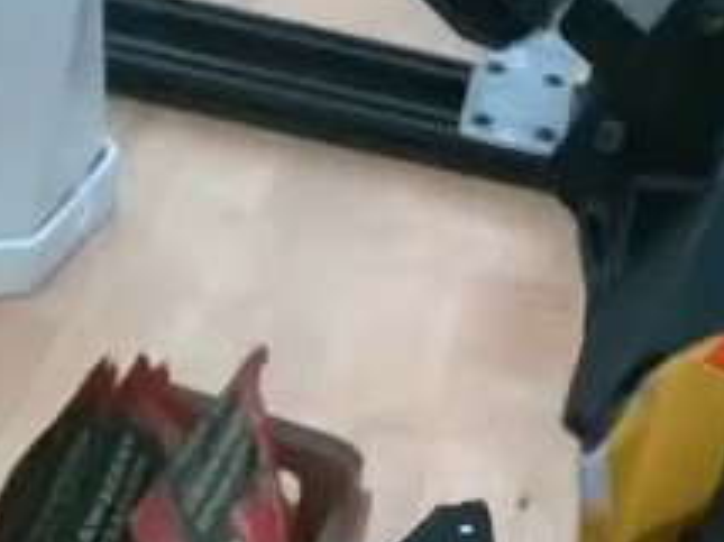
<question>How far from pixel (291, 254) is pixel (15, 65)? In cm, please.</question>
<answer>13.5</answer>
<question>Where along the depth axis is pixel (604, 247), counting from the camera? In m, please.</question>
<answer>0.155</answer>
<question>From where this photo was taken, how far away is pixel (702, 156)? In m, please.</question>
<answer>0.156</answer>
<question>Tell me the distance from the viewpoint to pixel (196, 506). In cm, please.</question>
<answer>23.7</answer>
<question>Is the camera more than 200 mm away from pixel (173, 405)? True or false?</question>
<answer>true</answer>
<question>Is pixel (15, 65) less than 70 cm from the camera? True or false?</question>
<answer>true</answer>
